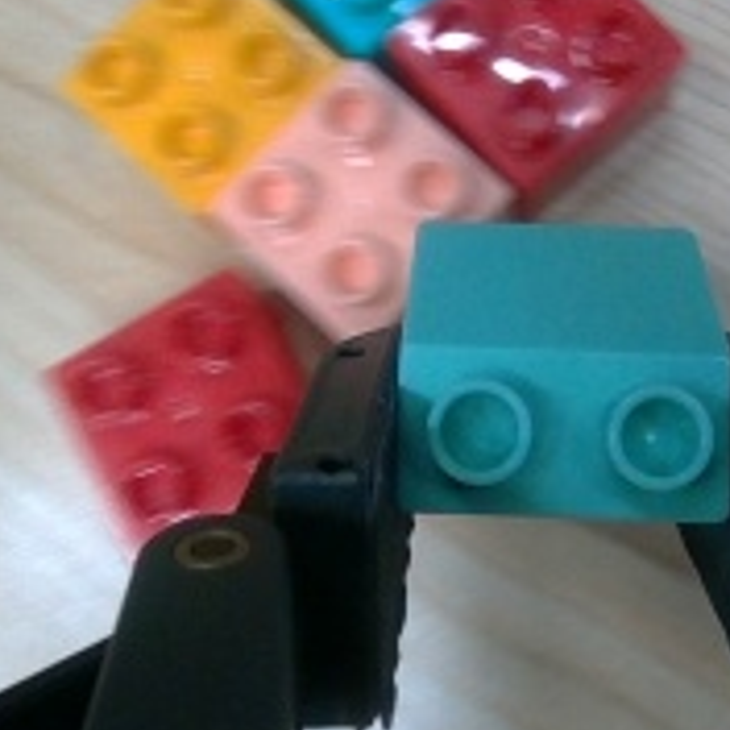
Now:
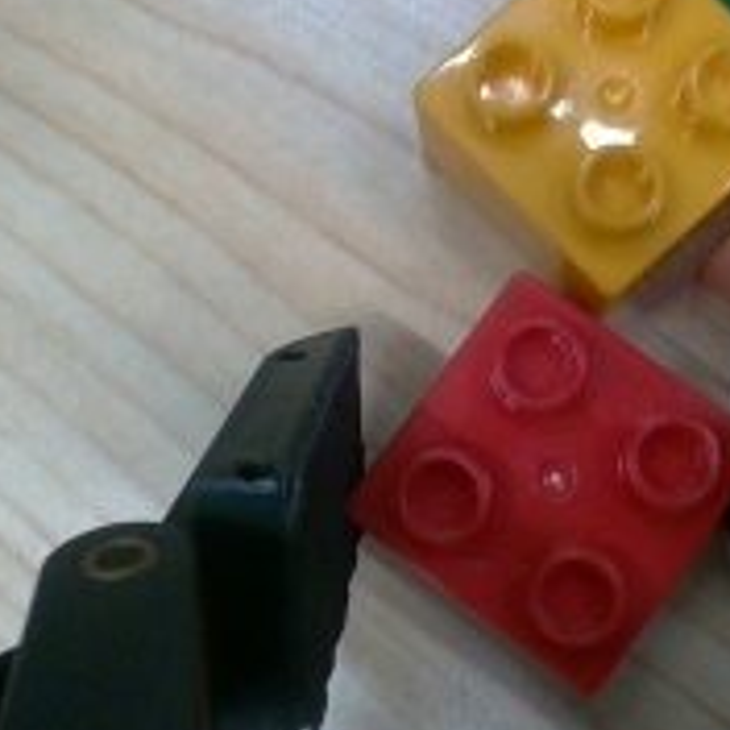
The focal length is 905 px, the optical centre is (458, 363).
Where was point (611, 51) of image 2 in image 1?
[193, 43]
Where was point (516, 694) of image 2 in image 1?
hidden
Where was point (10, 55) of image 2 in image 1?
out of view
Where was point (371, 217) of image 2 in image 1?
[78, 183]
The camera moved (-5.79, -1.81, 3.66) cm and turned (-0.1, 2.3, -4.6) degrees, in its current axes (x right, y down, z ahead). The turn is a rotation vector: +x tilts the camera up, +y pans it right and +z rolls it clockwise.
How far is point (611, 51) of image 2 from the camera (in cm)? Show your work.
Same point in image 1: (193, 43)
Lens distortion: small
Corrected for the turn = (193, 43) rotated by (0.1, -2.3, 4.6) degrees = (180, 15)
Disparity in x = 180 - 611 = -431 px
Pixels from centre = 180 - 458 = -278 px
Depth = (focal length * move right - pixels from centre * move ahead) / disparity = (905 * (-5.79) - (-278) * 3.66) / (-431) = (-5239.95 - (-1017.48)) / (-431) = -4222.47 / (-431) = 9.8 cm
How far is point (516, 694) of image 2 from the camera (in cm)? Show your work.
Same point in image 1: hidden, so can't triangulate
Depth ~ 10.8 cm
